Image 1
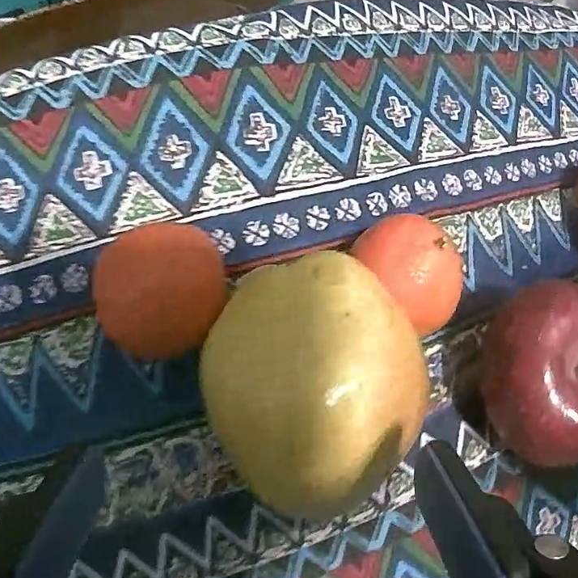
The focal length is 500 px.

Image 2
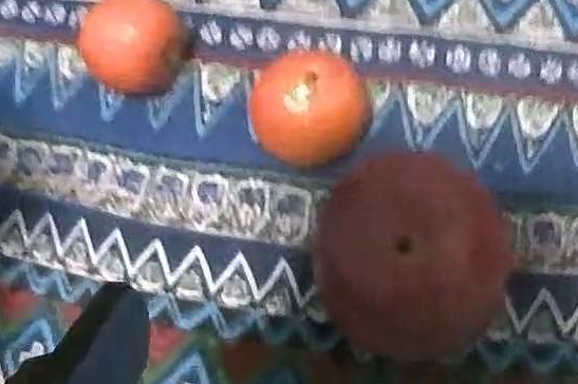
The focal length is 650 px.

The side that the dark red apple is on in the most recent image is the right.
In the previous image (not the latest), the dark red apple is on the right.
